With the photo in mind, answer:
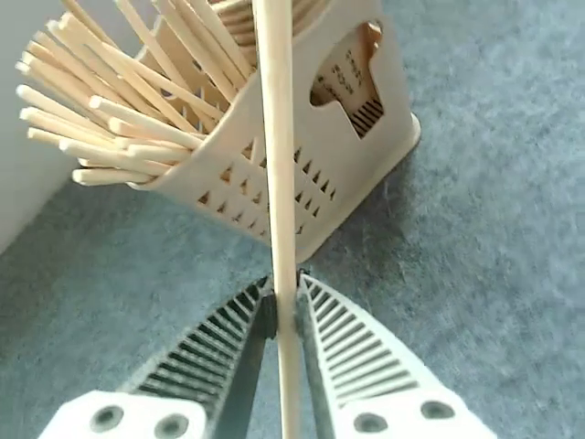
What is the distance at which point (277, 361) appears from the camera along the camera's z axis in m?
0.29

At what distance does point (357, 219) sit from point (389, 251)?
0.109ft

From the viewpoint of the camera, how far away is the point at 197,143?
171 millimetres

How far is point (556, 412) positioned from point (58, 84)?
0.29 meters

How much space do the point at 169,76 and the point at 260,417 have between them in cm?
22.5

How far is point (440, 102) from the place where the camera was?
30.1cm

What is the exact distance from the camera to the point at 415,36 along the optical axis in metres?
0.33

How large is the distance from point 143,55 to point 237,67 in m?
0.07

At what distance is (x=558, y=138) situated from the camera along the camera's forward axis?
26.0cm

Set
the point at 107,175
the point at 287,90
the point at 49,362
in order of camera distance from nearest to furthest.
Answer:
the point at 287,90 < the point at 107,175 < the point at 49,362

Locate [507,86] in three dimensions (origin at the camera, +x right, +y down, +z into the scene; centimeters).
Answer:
(14.8, -9.1, 28.4)

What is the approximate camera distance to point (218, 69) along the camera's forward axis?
16.6 cm

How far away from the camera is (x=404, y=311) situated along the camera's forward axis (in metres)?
0.27

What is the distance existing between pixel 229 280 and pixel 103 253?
0.15 m

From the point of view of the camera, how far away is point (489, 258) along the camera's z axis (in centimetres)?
25.6

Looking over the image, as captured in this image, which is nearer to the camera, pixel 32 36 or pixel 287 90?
pixel 287 90

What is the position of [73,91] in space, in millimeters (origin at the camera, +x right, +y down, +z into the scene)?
(-97, -56, 183)

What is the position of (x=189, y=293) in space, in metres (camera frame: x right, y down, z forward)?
(-0.085, 0.061, 0.343)

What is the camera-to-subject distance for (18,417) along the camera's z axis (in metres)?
0.38

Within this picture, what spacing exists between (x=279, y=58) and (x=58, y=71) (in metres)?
0.13

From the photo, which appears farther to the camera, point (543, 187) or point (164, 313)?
point (164, 313)

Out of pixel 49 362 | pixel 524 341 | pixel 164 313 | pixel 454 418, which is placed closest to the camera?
pixel 454 418

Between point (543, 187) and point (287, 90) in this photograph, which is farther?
point (543, 187)
